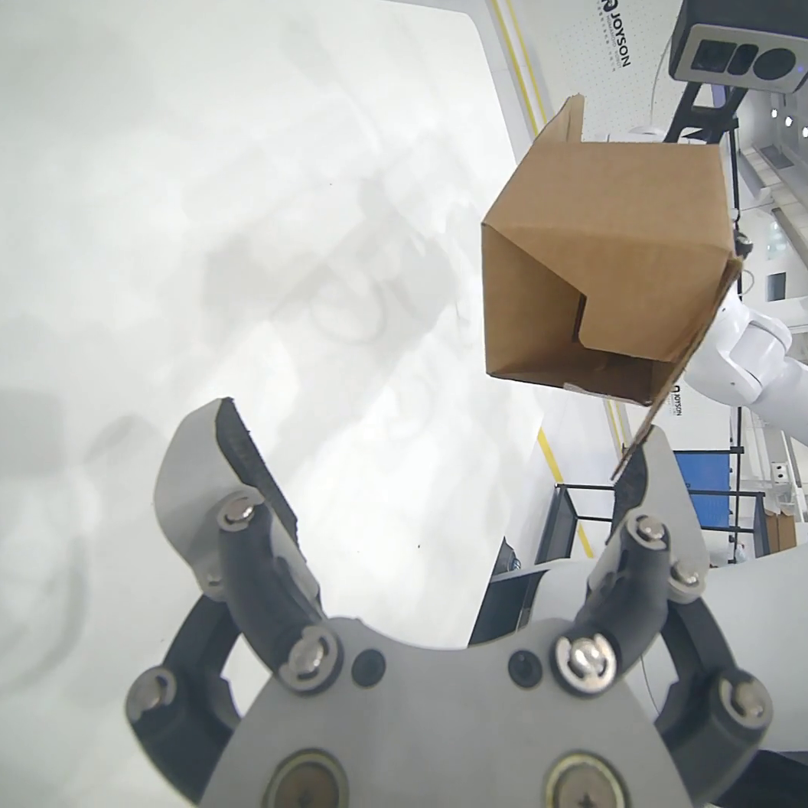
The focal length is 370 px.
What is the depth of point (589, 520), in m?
2.605
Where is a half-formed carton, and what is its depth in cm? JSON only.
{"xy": [603, 260], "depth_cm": 11.7}
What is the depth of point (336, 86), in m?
0.285
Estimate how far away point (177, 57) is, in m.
0.185
